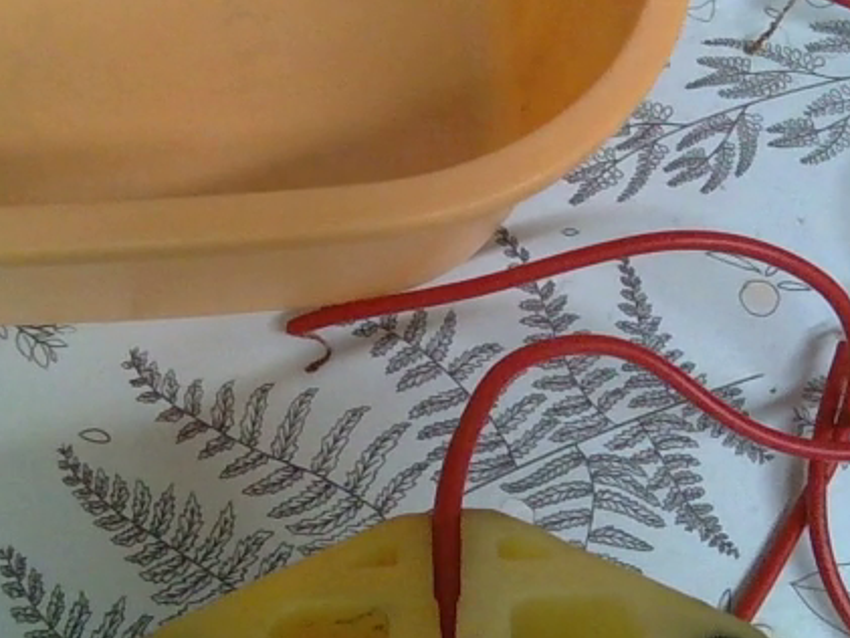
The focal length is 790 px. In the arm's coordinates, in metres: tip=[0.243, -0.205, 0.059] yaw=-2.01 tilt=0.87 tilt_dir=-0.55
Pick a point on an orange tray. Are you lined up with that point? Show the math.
Orange tray: at (116, 65)
Where the gripper would land if lowered vertically: (415, 571)
Offset right in the image: about -0.062 m
Offset up in the image: about 0.096 m
Image right, in the arm's axes = (cos(yaw), sin(yaw)) = (cos(-2.01), sin(-2.01)) = (-0.425, -0.905)
Image up, in the arm's axes = (-sin(yaw), cos(yaw)) = (0.905, -0.425)
Move = offset right * image right + offset up * image up = -0.062 * (-0.425, -0.905) + 0.096 * (0.905, -0.425) = (0.113, 0.015) m
Target = tip + move = (0.243, -0.205) + (0.113, 0.015) = (0.356, -0.190) m
Length of the move = sqrt(0.113^2 + 0.015^2) = 0.114 m
Lined up (within 0.02 m)? 0.114 >= 0.02, so no
